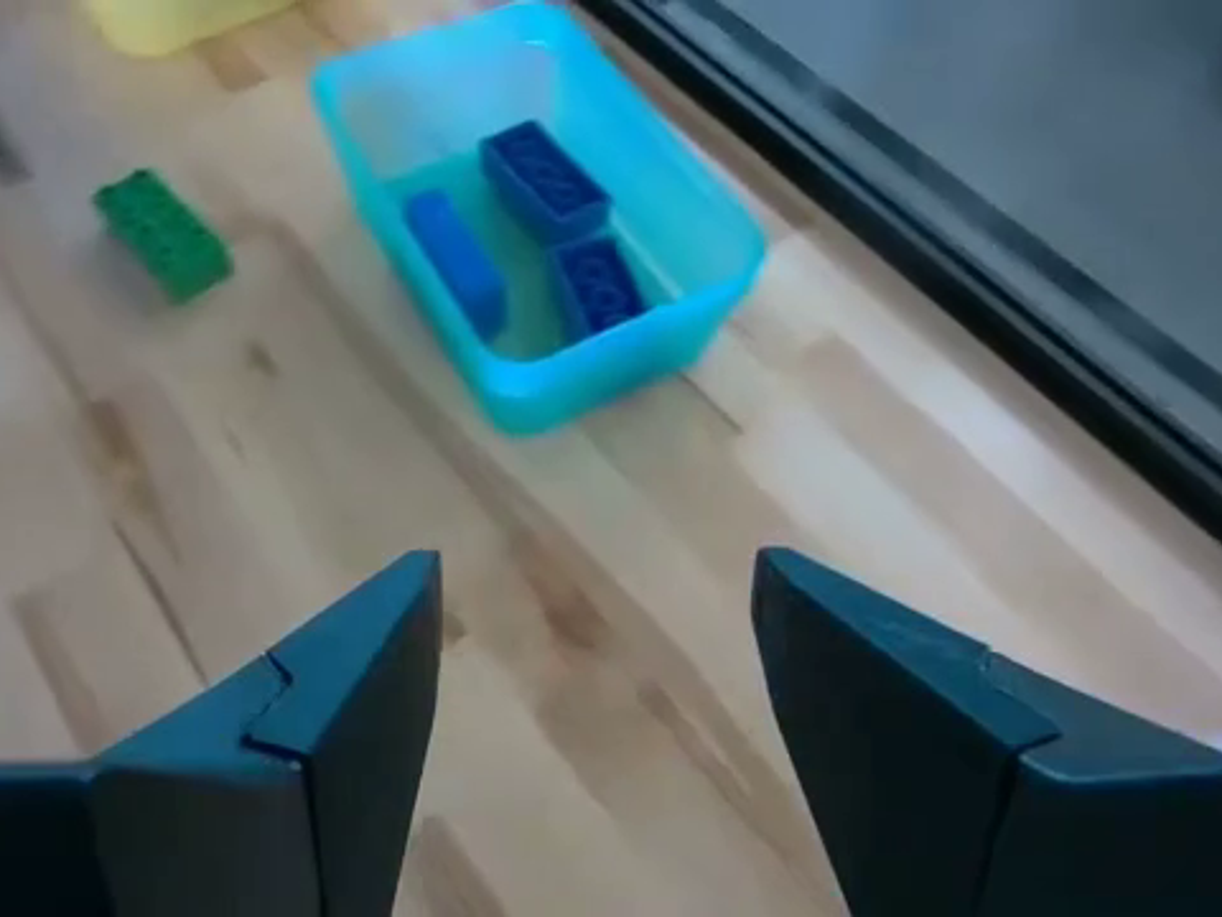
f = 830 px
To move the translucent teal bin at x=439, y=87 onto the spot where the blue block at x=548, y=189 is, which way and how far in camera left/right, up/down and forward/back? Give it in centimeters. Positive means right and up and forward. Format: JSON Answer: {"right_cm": 5.2, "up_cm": -4.9, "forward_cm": -0.1}
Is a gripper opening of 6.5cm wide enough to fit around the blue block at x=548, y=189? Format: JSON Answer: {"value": true}
